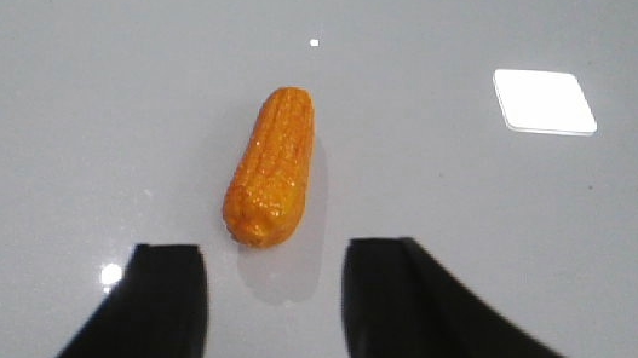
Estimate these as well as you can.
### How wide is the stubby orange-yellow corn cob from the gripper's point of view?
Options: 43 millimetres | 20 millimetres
43 millimetres

